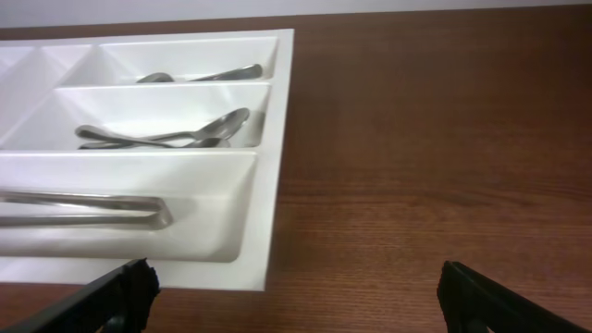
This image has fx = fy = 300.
Q: Does the hand's line of travel pass the thin metal utensil at (225,126) at a distance of 1 inch or less? Yes or no?
A: no
Q: Are my finger tips less than 8 inches off from the white cutlery tray at (70,88)? Yes or no?
A: no
Q: remaining gripper advance to the thin metal utensil at (225,126)?
A: 8.9 inches
